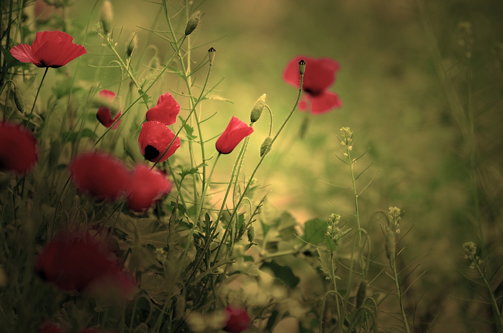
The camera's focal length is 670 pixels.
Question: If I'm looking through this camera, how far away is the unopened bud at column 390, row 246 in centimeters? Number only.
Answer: 51.4

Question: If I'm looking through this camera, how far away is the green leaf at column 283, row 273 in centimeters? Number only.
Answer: 67.6

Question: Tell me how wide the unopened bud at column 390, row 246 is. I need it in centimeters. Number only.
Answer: 0.8

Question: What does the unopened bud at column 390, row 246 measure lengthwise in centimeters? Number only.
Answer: 2.7

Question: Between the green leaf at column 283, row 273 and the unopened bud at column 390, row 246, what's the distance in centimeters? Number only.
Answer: 18.5

